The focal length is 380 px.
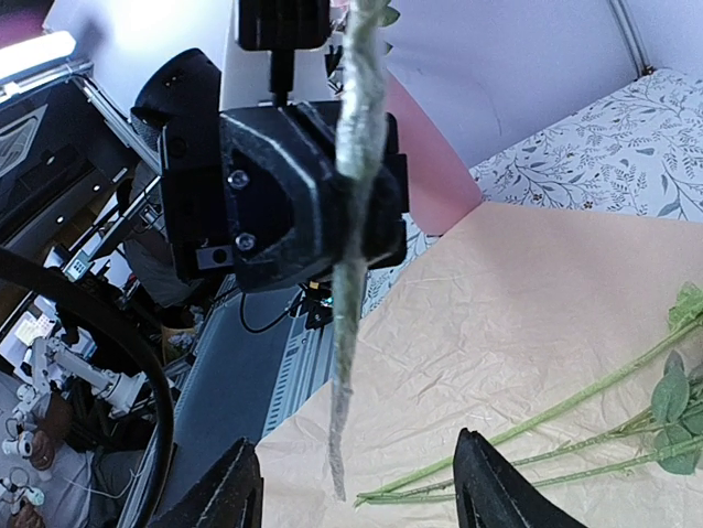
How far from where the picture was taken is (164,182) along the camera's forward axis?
13.4 centimetres

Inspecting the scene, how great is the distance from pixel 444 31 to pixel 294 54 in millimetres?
603

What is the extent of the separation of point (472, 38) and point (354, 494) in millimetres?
743

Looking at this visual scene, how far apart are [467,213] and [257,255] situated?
18.86 inches

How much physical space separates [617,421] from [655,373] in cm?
5.3

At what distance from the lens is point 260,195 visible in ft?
0.390

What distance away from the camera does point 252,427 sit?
54.3cm

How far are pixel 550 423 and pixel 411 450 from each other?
14.3 cm

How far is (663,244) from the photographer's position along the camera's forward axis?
300mm

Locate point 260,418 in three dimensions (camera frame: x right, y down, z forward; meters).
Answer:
(-0.144, 0.243, 0.547)

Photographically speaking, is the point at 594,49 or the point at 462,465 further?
the point at 594,49

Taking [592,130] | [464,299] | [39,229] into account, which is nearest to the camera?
[464,299]

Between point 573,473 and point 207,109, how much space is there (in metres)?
0.358

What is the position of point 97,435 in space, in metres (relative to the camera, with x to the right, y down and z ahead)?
(-2.048, 1.385, 2.327)

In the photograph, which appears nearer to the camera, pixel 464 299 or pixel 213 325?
pixel 464 299

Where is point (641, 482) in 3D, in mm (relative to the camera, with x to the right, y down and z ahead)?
(212, 160, 184)

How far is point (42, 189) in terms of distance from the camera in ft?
12.350

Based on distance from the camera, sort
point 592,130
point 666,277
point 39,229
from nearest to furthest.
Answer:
point 666,277, point 592,130, point 39,229

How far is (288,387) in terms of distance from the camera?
56.1 cm

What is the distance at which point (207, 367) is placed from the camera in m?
0.811

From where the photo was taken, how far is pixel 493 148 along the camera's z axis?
2.356ft

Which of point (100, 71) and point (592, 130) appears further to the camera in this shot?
point (100, 71)

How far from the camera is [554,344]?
325mm
